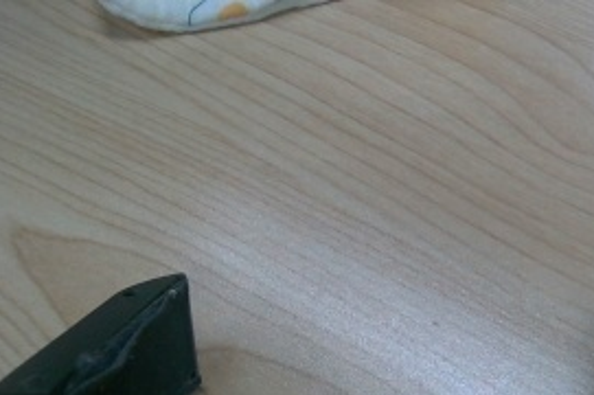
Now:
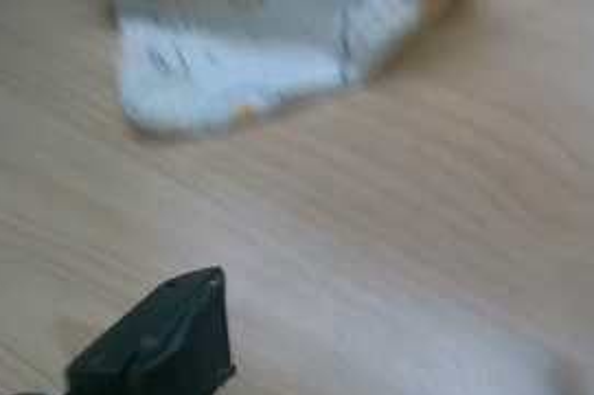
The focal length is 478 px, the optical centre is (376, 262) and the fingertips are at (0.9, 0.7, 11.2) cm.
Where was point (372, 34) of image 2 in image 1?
out of view
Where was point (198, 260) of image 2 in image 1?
[174, 164]
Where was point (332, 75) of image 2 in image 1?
out of view
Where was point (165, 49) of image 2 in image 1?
out of view
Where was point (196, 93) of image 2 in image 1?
out of view
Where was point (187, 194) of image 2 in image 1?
[164, 92]
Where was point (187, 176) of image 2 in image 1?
[165, 73]
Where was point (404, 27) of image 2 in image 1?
out of view
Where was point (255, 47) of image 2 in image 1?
out of view
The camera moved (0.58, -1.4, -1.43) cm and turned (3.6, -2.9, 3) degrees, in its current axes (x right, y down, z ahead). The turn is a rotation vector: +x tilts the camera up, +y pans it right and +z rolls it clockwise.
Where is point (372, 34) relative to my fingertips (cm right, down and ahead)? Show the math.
In image 1: out of view, so can't triangulate
Depth by eye ~ 17.4 cm
Right of the camera = (x - centre x) * depth / focal length = (372 - 376) * 17.4 / 478 = -0.1 cm
Down from the camera = (y - centre y) * depth / focal length = (34 - 262) * 17.4 / 478 = -8.3 cm
Offset = (right, down, depth) - fingertips = (-0.1, -8.3, 17.4) - (0.9, 0.7, 11.2) = (-1.0, -9.0, 6.2) cm
Between the fingers? no
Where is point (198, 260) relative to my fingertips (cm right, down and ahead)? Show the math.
In image 1: (174, 164)
Lens distortion: small
With the camera's turn undone = (174, 164) rotated by (-3.6, 2.9, -3) degrees = (200, 206)
Parallax in y = 206 - 260 = -54 px
Pixels from centre = 206 - 262 = -56 px
Depth = (focal length * move down - pixels from centre * move ahead) / parallax = (478 * (-1.4) - (-56) * (-1.43)) / (-54) = (-669.2 - 80.08) / (-54) = -749.28 / (-54) = 13.9 cm
Right of the camera = (x - centre x) * depth / focal length = (198 - 376) * 13.9 / 478 = -5.2 cm
Down from the camera = (y - centre y) * depth / focal length = (260 - 262) * 13.9 / 478 = -0.1 cm
Offset = (right, down, depth) - fingertips = (-5.2, -0.1, 13.9) - (0.9, 0.7, 11.2) = (-6.1, -0.8, 2.7) cm
Between the fingers? no
